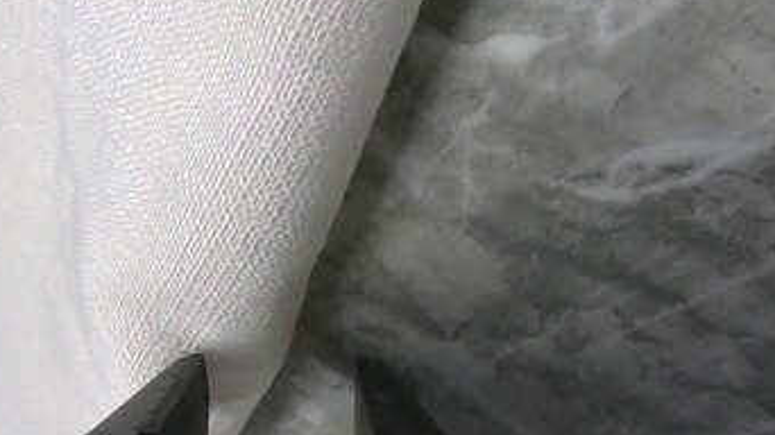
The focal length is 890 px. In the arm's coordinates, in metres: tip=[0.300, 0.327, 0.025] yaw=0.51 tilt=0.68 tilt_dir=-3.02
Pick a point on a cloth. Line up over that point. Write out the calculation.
Cloth: at (32, 16)
Going straight down, the gripper lands at: (285, 375)
Error right in the picture: about -0.050 m
Error up in the picture: about 0.052 m
Picture right, in the arm's axes = (cos(yaw), sin(yaw)) = (cos(0.51), sin(0.51)) = (0.873, 0.488)
Picture up, in the arm's axes = (-sin(yaw), cos(yaw)) = (-0.488, 0.873)
Move = error right * picture right + error up * picture up = -0.050 * (0.873, 0.488) + 0.052 * (-0.488, 0.873) = (-0.069, 0.021) m
Target = tip + move = (0.300, 0.327) + (-0.069, 0.021) = (0.231, 0.348) m
Length of the move = sqrt((-0.069)^2 + 0.021^2) = 0.072 m
Already lined up (within 0.02 m)? 0.072 >= 0.02, so no
